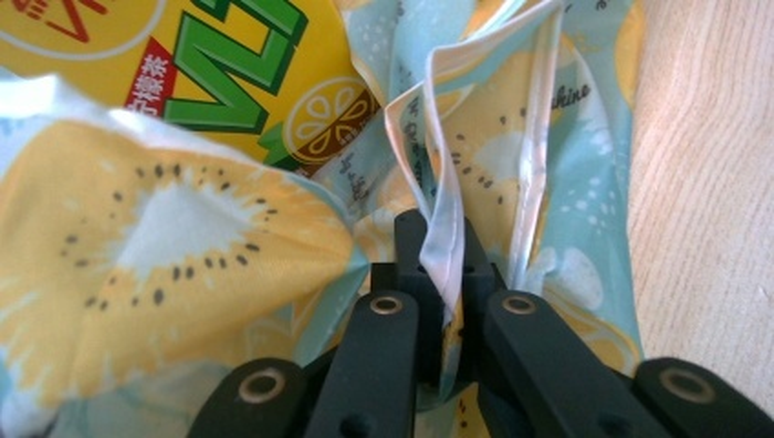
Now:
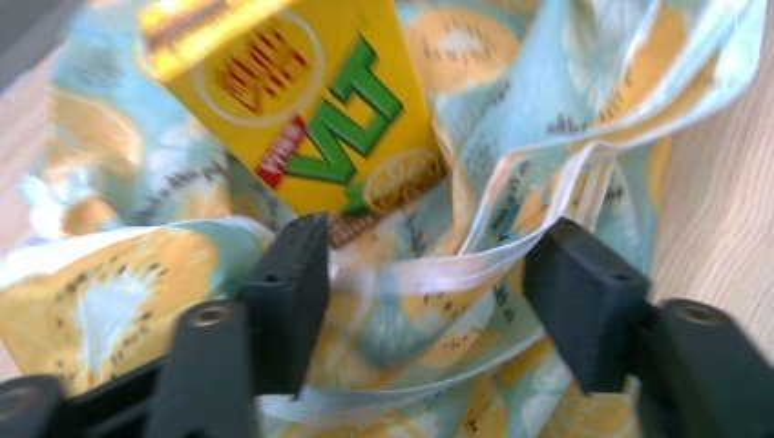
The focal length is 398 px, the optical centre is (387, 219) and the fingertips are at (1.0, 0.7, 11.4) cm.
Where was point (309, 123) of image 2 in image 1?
[176, 51]
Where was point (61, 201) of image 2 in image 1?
out of view
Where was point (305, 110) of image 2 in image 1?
[165, 33]
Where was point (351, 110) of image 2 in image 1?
[233, 28]
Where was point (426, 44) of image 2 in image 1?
out of view
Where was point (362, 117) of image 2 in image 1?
[252, 37]
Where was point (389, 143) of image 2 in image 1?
[301, 70]
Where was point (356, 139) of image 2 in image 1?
[253, 69]
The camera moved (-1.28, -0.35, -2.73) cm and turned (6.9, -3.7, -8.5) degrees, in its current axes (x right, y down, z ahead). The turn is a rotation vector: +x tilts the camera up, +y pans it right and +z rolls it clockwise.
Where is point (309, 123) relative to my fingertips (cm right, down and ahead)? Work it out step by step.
Same point in image 1: (176, 51)
Lens distortion: small
With the camera's turn undone = (176, 51) rotated by (-6.9, 3.7, 8.5) degrees = (238, 84)
Parallax in x = 238 - 309 = -71 px
Pixels from centre = 238 - 387 = -149 px
Depth = (focal length * move right - pixels from centre * move ahead) / parallax = (398 * (-1.28) - (-149) * (-2.73)) / (-71) = (-509.44 - 406.77) / (-71) = -916.21 / (-71) = 12.9 cm
Right of the camera = (x - centre x) * depth / focal length = (309 - 387) * 12.9 / 398 = -2.5 cm
Down from the camera = (y - centre y) * depth / focal length = (123 - 219) * 12.9 / 398 = -3.1 cm
Offset = (right, down, depth) - fingertips = (-2.5, -3.1, 12.9) - (1.0, 0.7, 11.4) = (-3.5, -3.8, 1.5) cm
Between the fingers? no
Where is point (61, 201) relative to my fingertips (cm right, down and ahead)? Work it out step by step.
Same point in image 1: out of view, so can't triangulate
Depth ~ 13.8 cm
Right of the camera ~ -11.5 cm
Down from the camera ~ -0.6 cm
Offset = (right, down, depth) - fingertips = (-11.5, -0.6, 13.8) - (1.0, 0.7, 11.4) = (-12.5, -1.3, 2.4) cm
Between the fingers? no
